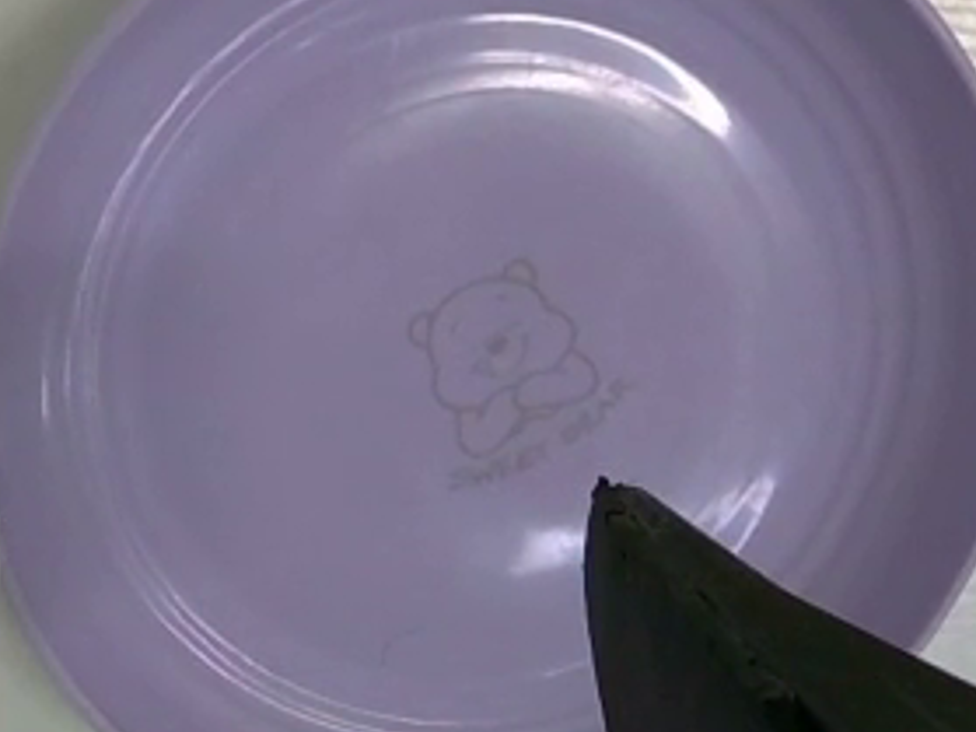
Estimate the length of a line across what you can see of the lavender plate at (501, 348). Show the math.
Actual span ≈ 19.4 cm
Opposite edges: (42, 654), (940, 27)
Apparent span = √((940 − 42)² + (654 − 27)²) = 1095 px
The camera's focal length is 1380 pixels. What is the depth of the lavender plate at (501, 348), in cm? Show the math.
Depth = focal length × actual span / apparent span = 1380 × 19.4 / 1095 = 24.4 cm
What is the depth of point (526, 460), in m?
0.274
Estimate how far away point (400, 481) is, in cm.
27.1
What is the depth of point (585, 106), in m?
0.256
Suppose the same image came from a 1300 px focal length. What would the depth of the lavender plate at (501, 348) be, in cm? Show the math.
Depth = focal length × actual span / apparent span = 1300 × 19.4 / 1095 = 23.0 cm
